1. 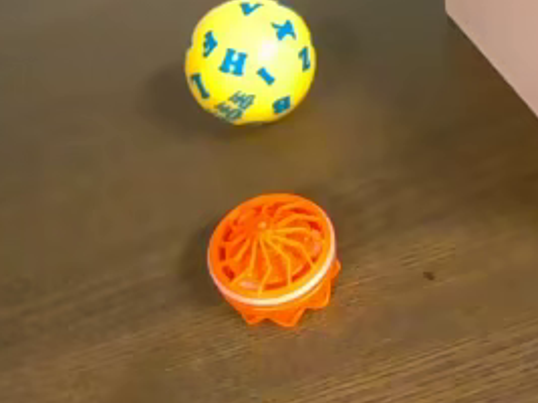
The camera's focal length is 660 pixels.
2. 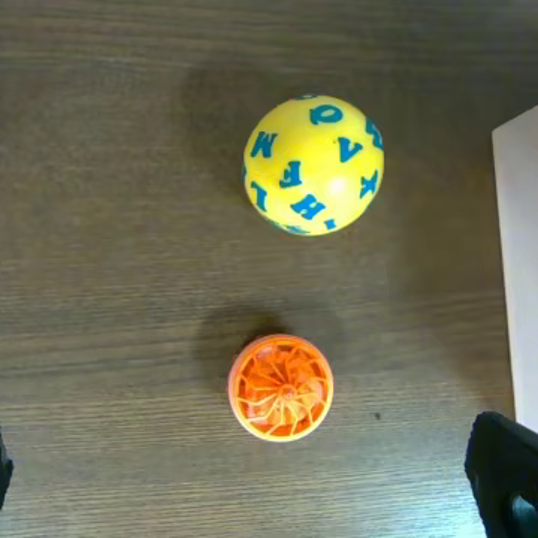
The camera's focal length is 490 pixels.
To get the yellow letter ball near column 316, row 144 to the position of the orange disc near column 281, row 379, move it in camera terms 12 mm to the left, 105 mm down and 28 mm forward.
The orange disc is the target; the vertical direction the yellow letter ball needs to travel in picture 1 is down.
